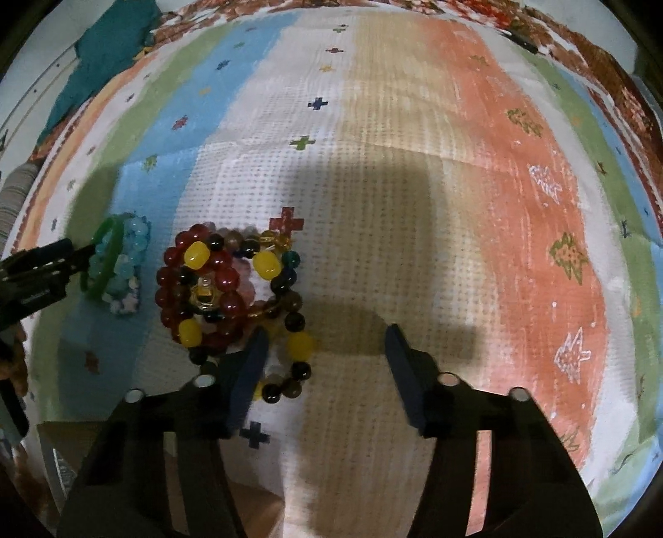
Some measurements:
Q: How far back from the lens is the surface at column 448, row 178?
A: 137 mm, roughly.
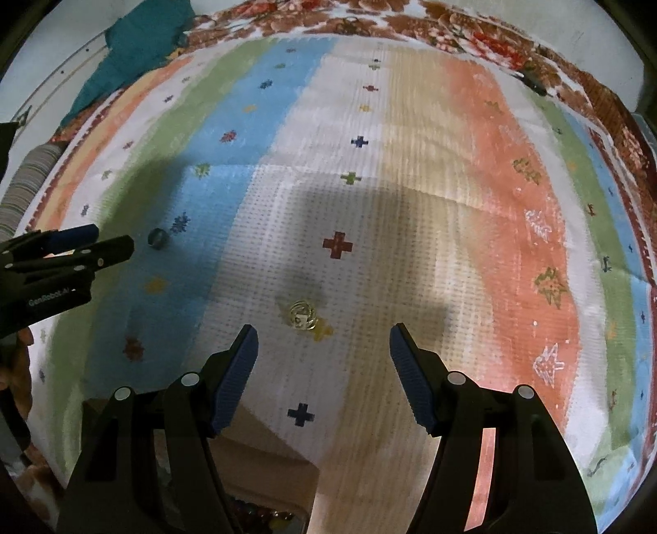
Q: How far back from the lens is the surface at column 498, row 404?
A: 63 mm, roughly.
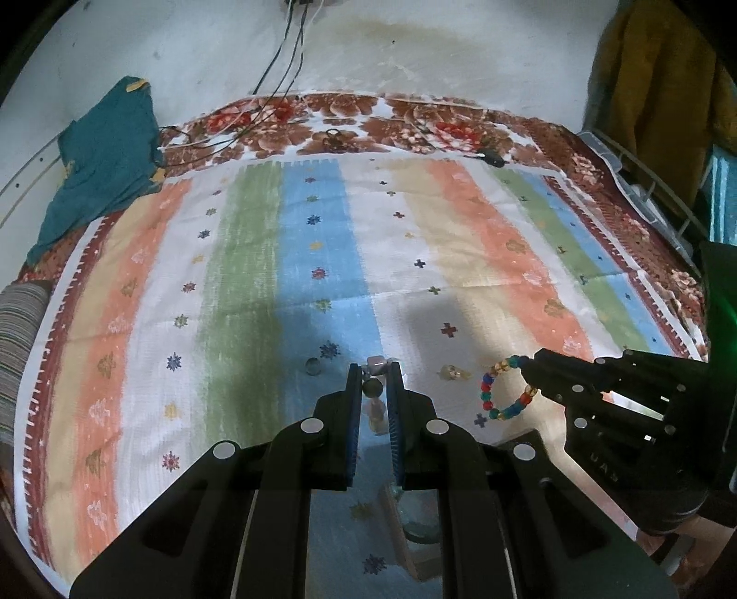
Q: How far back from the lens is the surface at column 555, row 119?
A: 807 mm, roughly.
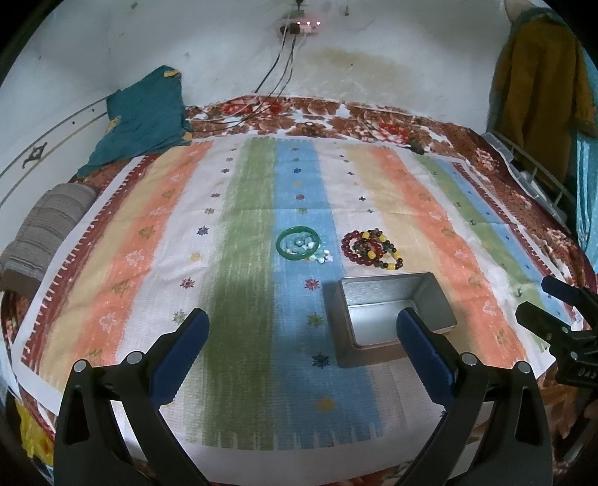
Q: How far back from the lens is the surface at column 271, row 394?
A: 218 mm, roughly.
